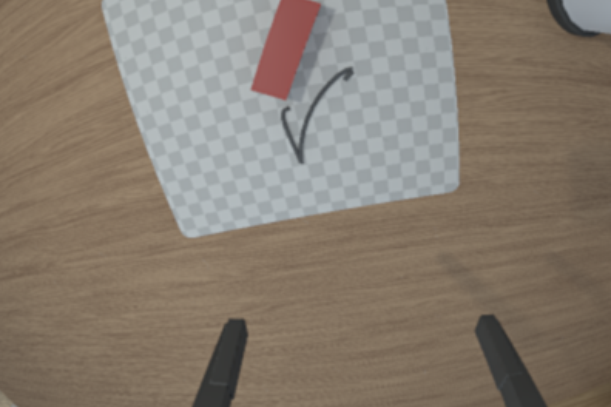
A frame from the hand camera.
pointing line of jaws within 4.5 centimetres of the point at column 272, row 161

No.

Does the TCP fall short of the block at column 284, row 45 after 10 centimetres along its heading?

Yes.

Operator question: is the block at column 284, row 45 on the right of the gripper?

No.

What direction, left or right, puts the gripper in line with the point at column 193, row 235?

From what I can see, left.

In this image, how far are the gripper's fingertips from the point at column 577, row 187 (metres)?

Approximately 0.429 metres.

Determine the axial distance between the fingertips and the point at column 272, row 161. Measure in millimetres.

It's 260 millimetres.

